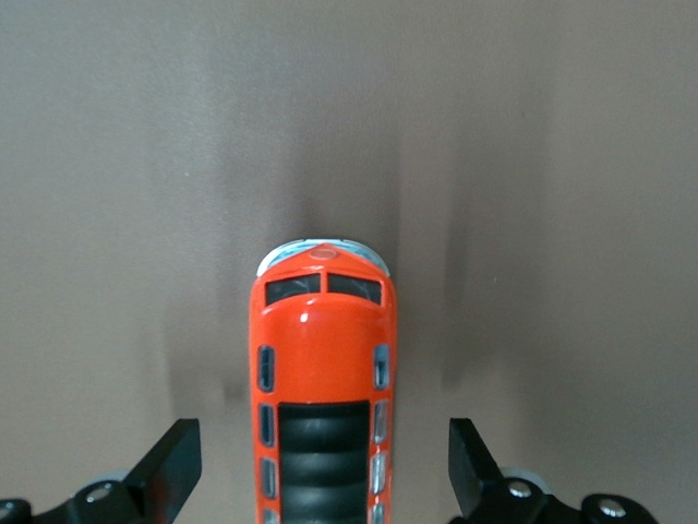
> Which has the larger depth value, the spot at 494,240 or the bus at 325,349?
The spot at 494,240
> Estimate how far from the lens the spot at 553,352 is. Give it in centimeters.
18.4 cm
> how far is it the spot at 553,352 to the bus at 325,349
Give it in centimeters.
11.6 cm
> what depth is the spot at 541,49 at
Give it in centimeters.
16.1 cm
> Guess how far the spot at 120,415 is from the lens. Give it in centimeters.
17.4 cm
